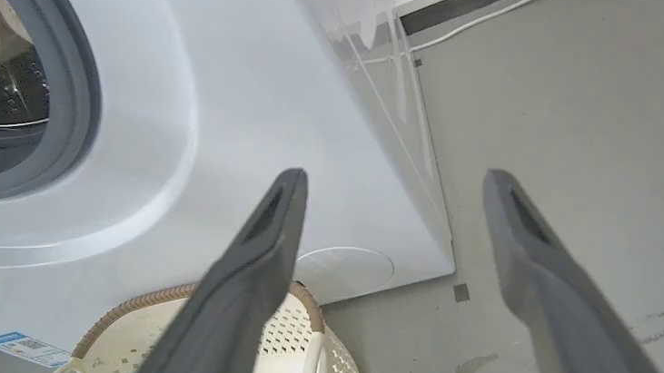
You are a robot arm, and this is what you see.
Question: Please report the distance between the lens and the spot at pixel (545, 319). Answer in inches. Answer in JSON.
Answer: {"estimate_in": 2.9}

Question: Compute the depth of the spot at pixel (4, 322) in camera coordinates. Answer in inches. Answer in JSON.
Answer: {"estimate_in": 22.6}

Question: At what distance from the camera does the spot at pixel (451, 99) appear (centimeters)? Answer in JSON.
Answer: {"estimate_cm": 70.2}

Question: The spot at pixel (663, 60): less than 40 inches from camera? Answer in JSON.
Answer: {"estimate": true}

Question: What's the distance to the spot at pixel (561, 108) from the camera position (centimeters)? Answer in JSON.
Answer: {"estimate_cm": 59.0}

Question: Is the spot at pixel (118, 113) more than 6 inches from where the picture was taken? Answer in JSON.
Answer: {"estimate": true}

